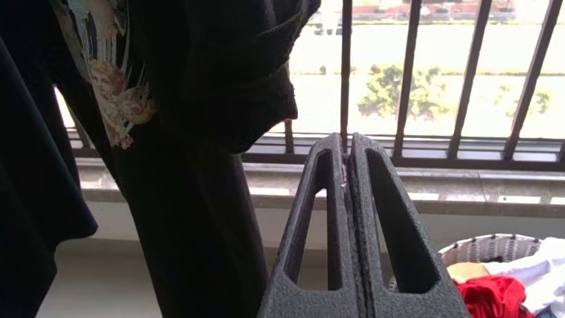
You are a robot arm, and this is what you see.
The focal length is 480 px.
Taking depth into account, the point at 547,267 and the point at 511,161 are 305 mm apart.
The segment joining the point at 467,76 and the point at 451,126 has a length of 150 mm.
Comparing the point at 547,267 and the point at 451,126, the smaller distance from the camera belongs to the point at 547,267.
The camera is separated from the point at 307,132 by 1145 mm.
The direct distance between the point at 507,170 and the point at 128,277 works out to 987 mm.
